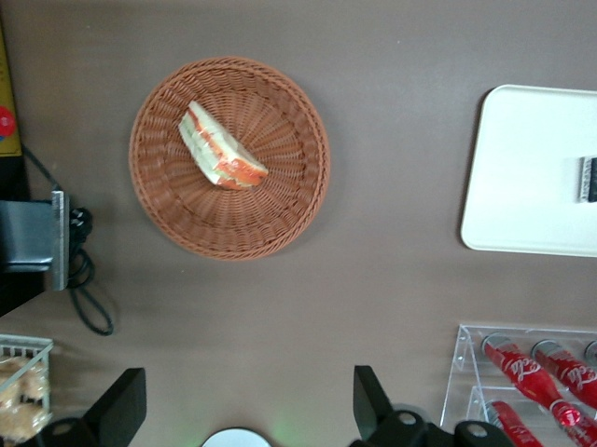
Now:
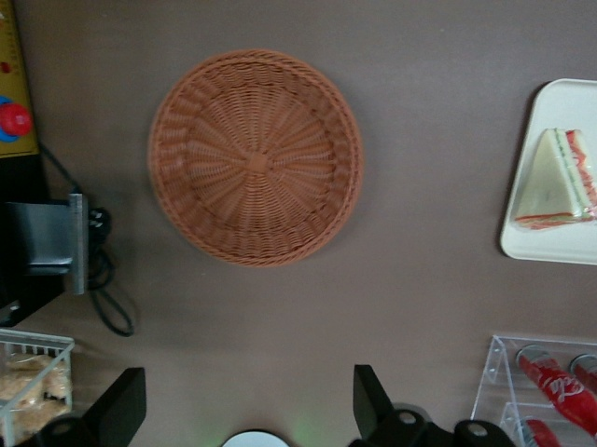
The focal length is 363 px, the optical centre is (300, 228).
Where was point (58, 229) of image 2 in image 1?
[39, 226]
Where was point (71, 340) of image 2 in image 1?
[49, 341]
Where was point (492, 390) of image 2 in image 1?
[461, 378]
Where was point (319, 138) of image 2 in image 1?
[290, 139]
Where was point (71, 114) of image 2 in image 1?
[54, 118]
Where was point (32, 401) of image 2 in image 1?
[8, 404]
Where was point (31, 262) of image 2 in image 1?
[11, 260]
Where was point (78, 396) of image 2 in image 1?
[56, 399]
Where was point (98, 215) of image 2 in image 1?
[79, 214]
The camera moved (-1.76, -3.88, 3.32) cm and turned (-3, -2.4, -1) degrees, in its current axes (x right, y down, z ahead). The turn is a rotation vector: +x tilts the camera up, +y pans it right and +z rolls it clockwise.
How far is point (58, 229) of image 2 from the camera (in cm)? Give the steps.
In image 1: (39, 226)
Lens distortion: small
Corrected for the turn = (39, 226) rotated by (3, 2.4, 1) degrees = (61, 203)
Disparity in y = 203 − 229 = -26 px
Pixels from centre = 203 − 228 = -25 px
Depth = (focal length × move down − pixels from centre × move ahead) ÷ disparity = (363 × (-3.88) − (-25) × 3.32) ÷ (-26) = (-1408.44 − (-83)) ÷ (-26) = -1325.44 ÷ (-26) = 51.0 cm
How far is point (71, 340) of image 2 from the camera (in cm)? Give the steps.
In image 1: (49, 341)
Lens distortion: small
Corrected for the turn = (49, 341) rotated by (3, 2.4, 1) degrees = (73, 314)
Disparity in y = 314 − 340 = -26 px
Pixels from centre = 314 − 228 = 86 px
Depth = (focal length × move down − pixels from centre × move ahead) ÷ disparity = (363 × (-3.88) − 86 × 3.32) ÷ (-26) = (-1408.44 − 285.52) ÷ (-26) = -1693.96 ÷ (-26) = 65.2 cm
